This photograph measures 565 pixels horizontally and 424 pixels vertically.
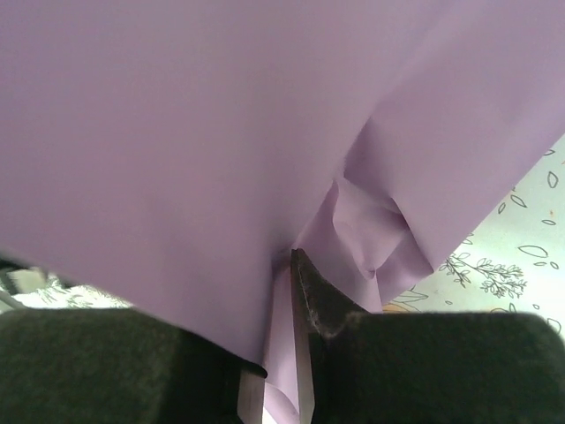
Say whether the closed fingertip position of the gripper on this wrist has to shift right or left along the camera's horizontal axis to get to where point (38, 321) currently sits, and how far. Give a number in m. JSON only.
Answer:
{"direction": "left", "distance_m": 0.022}

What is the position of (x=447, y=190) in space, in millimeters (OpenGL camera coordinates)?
(72, 9, -154)

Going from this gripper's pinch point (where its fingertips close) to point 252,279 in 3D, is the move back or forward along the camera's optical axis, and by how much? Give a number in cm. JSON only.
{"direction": "back", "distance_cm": 4.5}

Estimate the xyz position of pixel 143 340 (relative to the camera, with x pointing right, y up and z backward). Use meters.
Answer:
(-0.013, -0.012, -0.032)

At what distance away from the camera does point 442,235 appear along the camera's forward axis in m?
0.161

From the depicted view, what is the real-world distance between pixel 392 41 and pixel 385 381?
0.134m

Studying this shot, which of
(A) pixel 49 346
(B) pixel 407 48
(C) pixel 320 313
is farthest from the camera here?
(B) pixel 407 48

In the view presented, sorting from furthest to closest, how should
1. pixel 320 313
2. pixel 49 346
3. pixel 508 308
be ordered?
pixel 508 308
pixel 320 313
pixel 49 346

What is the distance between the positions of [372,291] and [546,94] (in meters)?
0.108

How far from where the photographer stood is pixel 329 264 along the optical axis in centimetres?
16.0

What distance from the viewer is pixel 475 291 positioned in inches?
6.50

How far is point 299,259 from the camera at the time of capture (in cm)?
12.6

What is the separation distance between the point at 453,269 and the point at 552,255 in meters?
0.040

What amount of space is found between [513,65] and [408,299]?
11.4 cm

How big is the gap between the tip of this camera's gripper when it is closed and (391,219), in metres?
0.055

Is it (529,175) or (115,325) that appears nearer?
(115,325)

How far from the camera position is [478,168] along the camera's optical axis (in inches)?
5.80

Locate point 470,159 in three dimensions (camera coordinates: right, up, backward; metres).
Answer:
(0.079, 0.022, -0.147)

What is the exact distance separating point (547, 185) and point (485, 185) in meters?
0.023

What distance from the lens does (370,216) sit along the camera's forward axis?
16.2 centimetres

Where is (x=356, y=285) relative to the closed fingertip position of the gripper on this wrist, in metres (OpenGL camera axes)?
(0.036, -0.017, -0.016)

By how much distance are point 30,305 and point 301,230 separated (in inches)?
11.33

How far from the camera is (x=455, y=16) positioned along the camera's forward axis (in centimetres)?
13.1

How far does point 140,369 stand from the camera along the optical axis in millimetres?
31

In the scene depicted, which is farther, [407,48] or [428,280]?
[428,280]

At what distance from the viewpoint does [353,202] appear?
161 millimetres

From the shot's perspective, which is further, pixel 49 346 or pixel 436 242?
pixel 436 242
